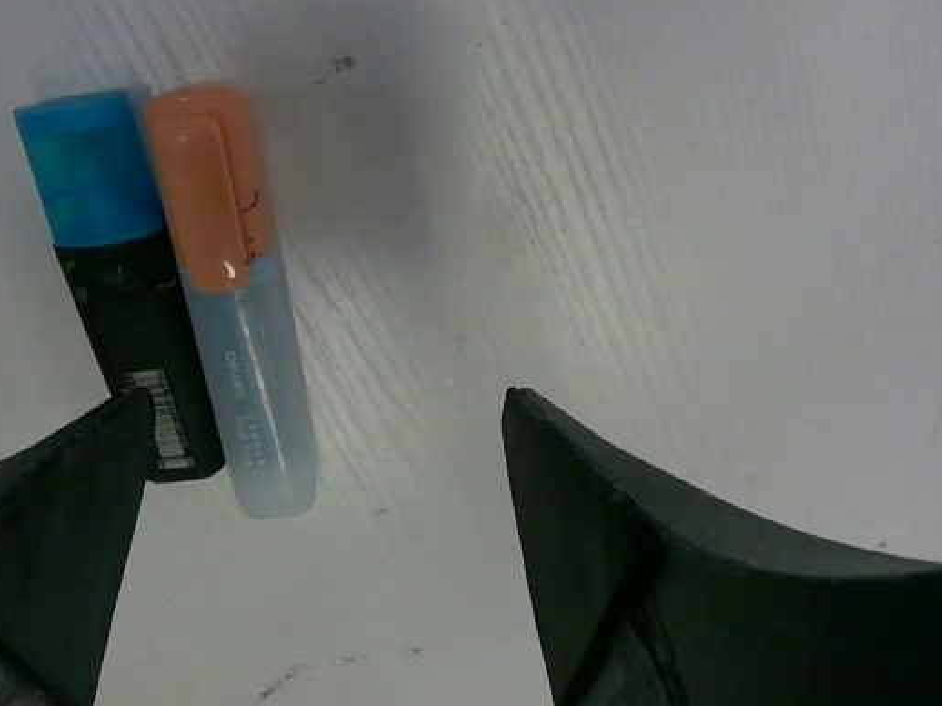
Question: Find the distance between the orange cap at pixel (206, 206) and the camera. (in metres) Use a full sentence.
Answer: The orange cap at pixel (206, 206) sits 0.159 metres from the camera.

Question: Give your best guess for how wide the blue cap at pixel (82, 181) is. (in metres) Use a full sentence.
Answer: The blue cap at pixel (82, 181) has a width of 0.026 metres.

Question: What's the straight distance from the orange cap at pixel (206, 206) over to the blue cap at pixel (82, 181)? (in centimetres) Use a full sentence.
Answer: From the orange cap at pixel (206, 206) to the blue cap at pixel (82, 181) it is 2.9 centimetres.

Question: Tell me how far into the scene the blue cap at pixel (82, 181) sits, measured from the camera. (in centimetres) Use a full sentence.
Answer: In this image, the depth of the blue cap at pixel (82, 181) is roughly 15.9 centimetres.

